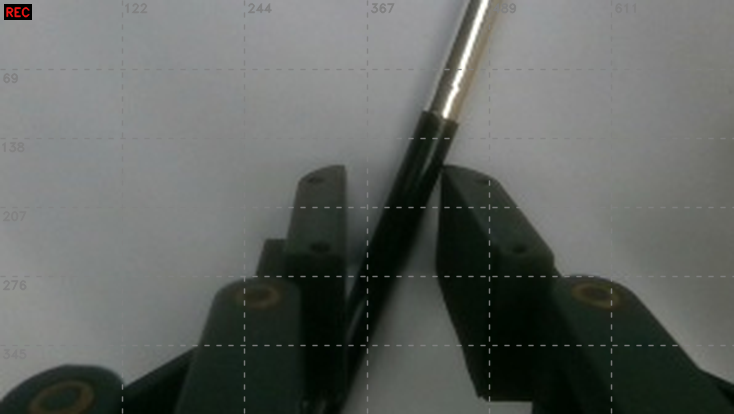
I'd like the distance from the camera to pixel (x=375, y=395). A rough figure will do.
About 122 millimeters
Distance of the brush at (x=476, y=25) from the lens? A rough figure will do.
About 109 millimeters
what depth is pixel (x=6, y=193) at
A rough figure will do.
About 115 millimeters
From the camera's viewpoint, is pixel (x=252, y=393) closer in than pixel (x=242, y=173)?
Yes
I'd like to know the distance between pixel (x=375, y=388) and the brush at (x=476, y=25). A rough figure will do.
About 81 millimeters
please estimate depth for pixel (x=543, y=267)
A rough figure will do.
About 70 millimeters
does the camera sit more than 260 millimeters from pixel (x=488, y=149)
No
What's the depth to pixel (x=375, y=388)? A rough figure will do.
About 122 millimeters
